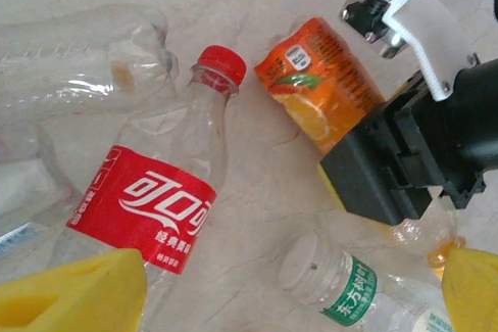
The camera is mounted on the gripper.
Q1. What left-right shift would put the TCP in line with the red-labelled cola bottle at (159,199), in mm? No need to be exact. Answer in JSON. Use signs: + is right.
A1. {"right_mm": -63}

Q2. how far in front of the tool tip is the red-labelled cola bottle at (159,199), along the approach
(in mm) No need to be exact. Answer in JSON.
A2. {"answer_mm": 87}

